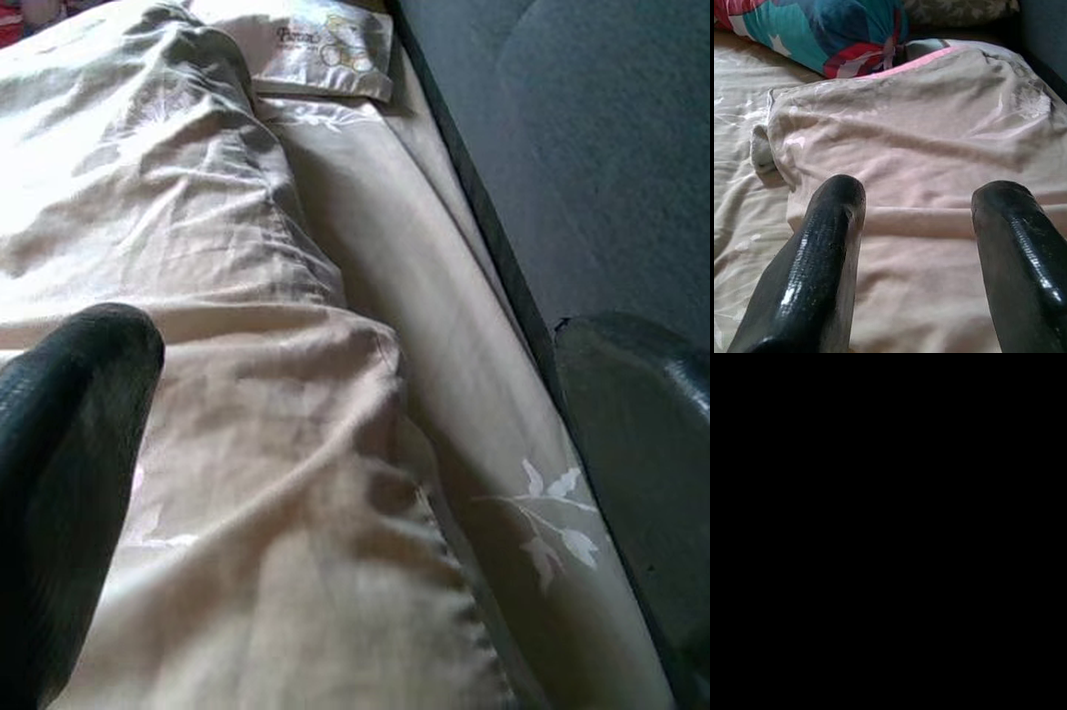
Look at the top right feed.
the depth at the surface at <887, 269>? Reply in plain English.
Answer:
28.1 cm.
Estimate the distance from the camera to the surface at <884, 227>. Reply in plain English.
Answer:
Depth: 30.7 cm.
Of the surface at <915, 109> and the pillow at <958, 145>, which lies nearer to the camera? Reply in plain English.
Answer:
The pillow at <958, 145> is the nearer one.
How far back from the lens is the surface at <719, 137>? Reply in plain English.
Answer:
I'd say 56.0 cm.
depth from camera for the surface at <965, 252>
Reply in plain English.
Answer:
It's about 28.6 cm away.
